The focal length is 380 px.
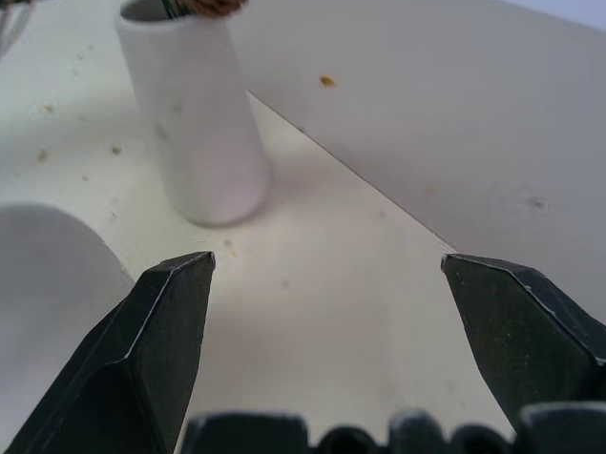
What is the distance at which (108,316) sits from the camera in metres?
0.064

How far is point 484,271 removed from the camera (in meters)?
0.084

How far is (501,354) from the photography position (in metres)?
0.077

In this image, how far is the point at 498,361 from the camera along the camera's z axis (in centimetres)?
7.8

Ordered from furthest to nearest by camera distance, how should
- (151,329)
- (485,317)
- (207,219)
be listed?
1. (207,219)
2. (485,317)
3. (151,329)

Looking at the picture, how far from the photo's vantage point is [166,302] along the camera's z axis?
6.9 centimetres

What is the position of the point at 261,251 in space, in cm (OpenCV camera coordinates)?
(-3.0, 1.8, 27.3)

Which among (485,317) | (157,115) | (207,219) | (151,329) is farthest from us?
(207,219)

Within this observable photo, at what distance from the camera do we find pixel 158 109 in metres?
0.215

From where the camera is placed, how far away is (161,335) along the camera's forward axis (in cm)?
6.6

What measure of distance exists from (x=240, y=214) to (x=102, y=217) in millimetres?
110

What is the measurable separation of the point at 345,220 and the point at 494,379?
0.216 m

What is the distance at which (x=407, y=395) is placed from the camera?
0.656ft

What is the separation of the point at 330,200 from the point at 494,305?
0.754 ft

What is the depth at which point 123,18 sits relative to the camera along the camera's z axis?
19.4 cm

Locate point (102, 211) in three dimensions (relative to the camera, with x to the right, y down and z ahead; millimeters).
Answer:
(-159, -12, 295)

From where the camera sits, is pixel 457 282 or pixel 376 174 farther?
pixel 376 174

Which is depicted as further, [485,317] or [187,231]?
[187,231]

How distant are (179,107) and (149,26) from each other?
0.043 metres

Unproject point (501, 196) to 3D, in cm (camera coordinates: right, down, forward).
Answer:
(16.1, -2.4, 30.6)

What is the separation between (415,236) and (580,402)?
0.226 m

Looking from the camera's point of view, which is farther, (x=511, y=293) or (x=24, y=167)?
(x=24, y=167)

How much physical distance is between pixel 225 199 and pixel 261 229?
0.036 m
